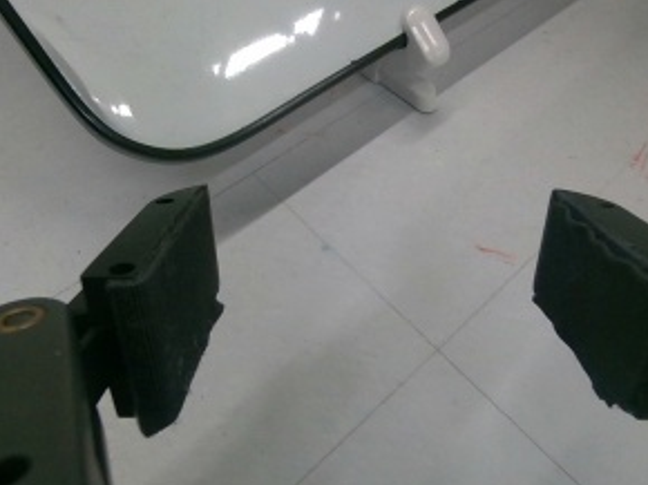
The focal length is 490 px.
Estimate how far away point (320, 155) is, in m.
0.186
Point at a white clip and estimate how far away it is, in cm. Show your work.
Location: (398, 70)
Edge pixels: (397, 94), (439, 28)
Apparent size = √((439 - 397)² + (94 - 28)²) = 78 px
Actual size ≈ 3.2 cm
Depth = focal length · actual size / apparent size = 490 · 3.2 / 78 = 20.1 cm
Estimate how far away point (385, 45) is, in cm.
17.0
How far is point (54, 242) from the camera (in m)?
0.163
